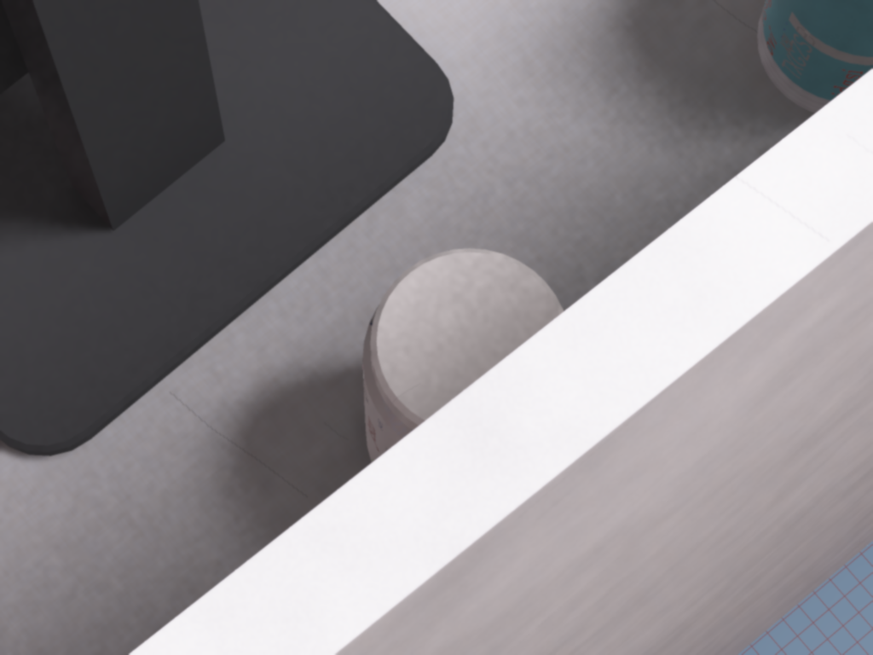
The depth at the spot at pixel (x=222, y=309) is 86.2cm.
Of the spot at pixel (x=482, y=524) and the spot at pixel (x=828, y=54), the more remote from the camera is the spot at pixel (x=828, y=54).
In this image, the depth of the spot at pixel (x=441, y=122) is roughly 88.5cm.
